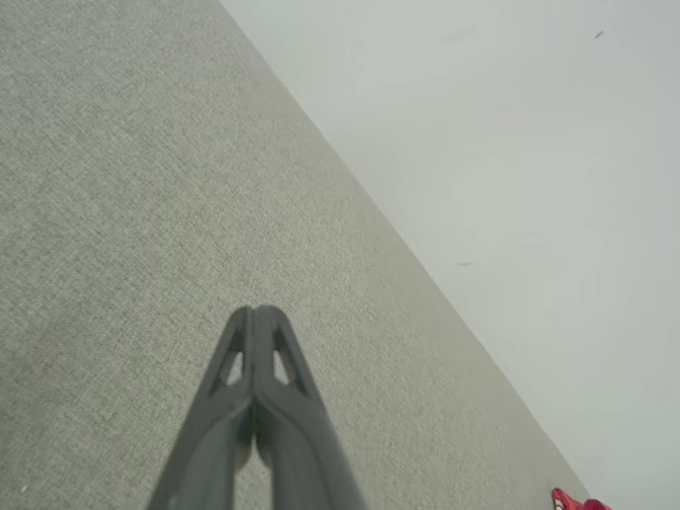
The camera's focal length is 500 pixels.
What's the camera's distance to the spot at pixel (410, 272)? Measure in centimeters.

41.0 centimeters.

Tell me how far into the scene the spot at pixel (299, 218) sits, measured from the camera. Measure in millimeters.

284 millimeters.

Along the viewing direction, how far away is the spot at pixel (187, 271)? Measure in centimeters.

18.9 centimeters.

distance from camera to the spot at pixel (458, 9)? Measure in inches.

20.9 inches.

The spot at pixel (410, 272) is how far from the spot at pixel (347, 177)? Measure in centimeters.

9.1 centimeters.

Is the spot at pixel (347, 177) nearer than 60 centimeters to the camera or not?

Yes.

